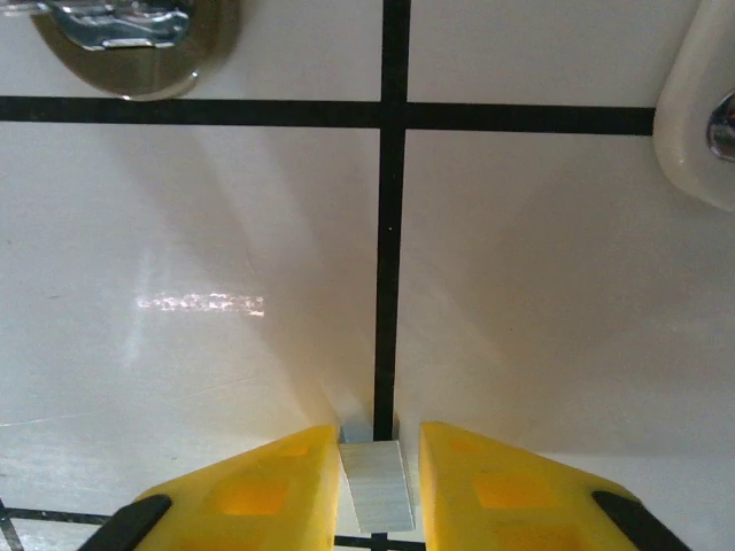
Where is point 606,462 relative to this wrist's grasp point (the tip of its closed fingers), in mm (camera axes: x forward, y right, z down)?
(2, 49, 4)

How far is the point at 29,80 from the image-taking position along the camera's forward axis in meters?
0.072

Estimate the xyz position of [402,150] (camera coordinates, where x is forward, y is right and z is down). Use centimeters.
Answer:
(7.2, 0.6, -2.0)

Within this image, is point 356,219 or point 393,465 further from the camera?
point 393,465

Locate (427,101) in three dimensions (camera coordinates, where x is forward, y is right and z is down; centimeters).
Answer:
(6.8, 0.9, -2.7)

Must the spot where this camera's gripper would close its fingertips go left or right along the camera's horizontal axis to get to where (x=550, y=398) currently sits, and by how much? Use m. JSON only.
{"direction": "right", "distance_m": 0.034}

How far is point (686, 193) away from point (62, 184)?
104mm

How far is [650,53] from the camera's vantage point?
0.207ft

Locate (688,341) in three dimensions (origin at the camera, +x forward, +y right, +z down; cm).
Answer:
(8.2, 5.9, 1.1)

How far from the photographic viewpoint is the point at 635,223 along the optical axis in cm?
7.3

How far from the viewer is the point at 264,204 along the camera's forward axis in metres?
0.077

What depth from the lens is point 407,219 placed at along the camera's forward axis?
76mm

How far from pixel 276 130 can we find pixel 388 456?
0.069 m

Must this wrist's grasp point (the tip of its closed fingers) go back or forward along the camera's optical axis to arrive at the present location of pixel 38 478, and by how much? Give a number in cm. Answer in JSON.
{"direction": "forward", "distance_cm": 1.9}

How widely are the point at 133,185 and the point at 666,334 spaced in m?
0.098

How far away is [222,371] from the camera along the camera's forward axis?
0.306ft

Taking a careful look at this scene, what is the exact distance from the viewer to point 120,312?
89 millimetres

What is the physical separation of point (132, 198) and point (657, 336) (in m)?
0.097

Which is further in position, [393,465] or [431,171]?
[393,465]

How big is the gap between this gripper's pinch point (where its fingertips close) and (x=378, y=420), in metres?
0.005

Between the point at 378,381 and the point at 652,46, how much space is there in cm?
7.1

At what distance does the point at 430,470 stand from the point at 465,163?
5.1cm

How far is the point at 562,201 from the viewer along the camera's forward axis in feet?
0.240

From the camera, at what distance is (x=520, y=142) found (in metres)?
0.070
